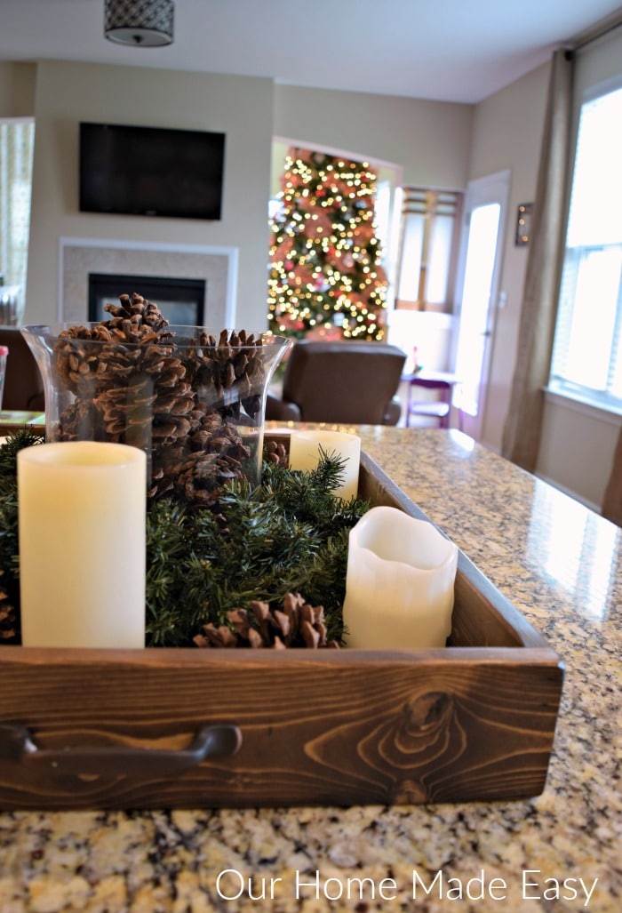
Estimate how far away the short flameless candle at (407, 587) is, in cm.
57.5
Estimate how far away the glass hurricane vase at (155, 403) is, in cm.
68.9
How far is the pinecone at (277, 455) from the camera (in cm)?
98.8
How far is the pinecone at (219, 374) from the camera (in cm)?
72.2
